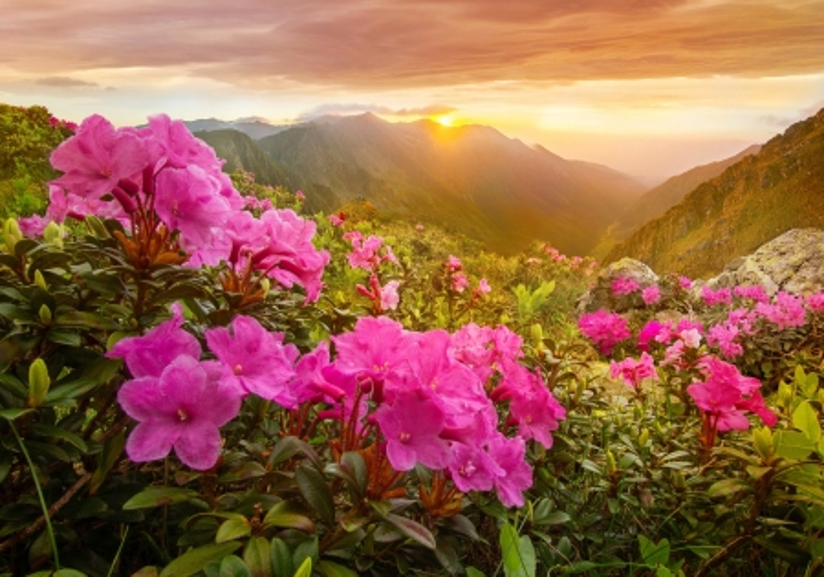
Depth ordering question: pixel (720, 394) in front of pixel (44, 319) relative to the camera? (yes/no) No.
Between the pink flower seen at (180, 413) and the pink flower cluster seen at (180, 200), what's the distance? 0.086 metres.
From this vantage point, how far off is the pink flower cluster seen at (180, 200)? 0.319 metres.
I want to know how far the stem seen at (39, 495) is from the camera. 0.322 metres.
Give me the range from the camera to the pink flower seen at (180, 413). 0.282 metres.
